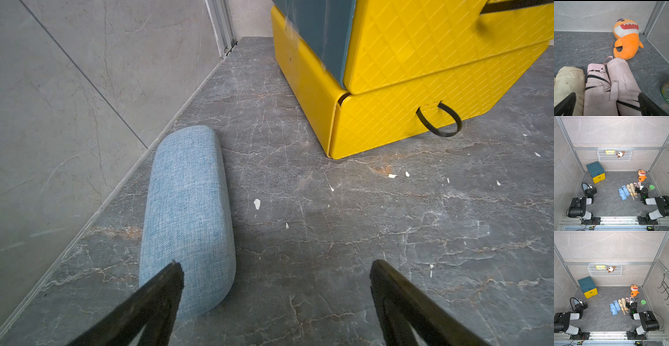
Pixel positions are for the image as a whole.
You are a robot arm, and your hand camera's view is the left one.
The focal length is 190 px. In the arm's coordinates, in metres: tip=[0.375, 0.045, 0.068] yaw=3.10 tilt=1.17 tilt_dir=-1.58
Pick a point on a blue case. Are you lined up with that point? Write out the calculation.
Blue case: at (186, 209)
Where the gripper would land if lowered vertically: (282, 294)
Gap right in the image ≈ -0.069 m
Gap up in the image ≈ 0.047 m
Image right, in the arm's axes = (cos(yaw), sin(yaw)) = (cos(3.10), sin(3.10)) = (-0.999, 0.042)
Image up, in the arm's axes = (-sin(yaw), cos(yaw)) = (-0.042, -0.999)
Move = gap right × image right + gap up × image up = -0.069 × (-0.999, 0.042) + 0.047 × (-0.042, -0.999) = (0.067, -0.050) m
Goal = tip + move = (0.375, 0.045) + (0.067, -0.050) = (0.442, -0.005) m
Length of the move = √(0.067² + (-0.050)²) = 0.084 m
Lined up (within 0.02 m)? 0.084 ≥ 0.02, so no
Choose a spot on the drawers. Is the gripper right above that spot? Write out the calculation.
Drawers: at (404, 59)
Where the gripper would land if lowered vertically: (282, 294)
Gap right in the image ≈ 0.088 m
Gap up in the image ≈ 0.108 m
Image right, in the arm's axes = (cos(yaw), sin(yaw)) = (cos(3.10), sin(3.10)) = (-0.999, 0.042)
Image up, in the arm's axes = (-sin(yaw), cos(yaw)) = (-0.042, -0.999)
Move = gap right × image right + gap up × image up = 0.088 × (-0.999, 0.042) + 0.108 × (-0.042, -0.999) = (-0.092, -0.104) m
Goal = tip + move = (0.375, 0.045) + (-0.092, -0.104) = (0.283, -0.059) m
Length of the move = √((-0.092)² + (-0.104)²) = 0.139 m
Lined up (within 0.02 m)? 0.139 ≥ 0.02, so no
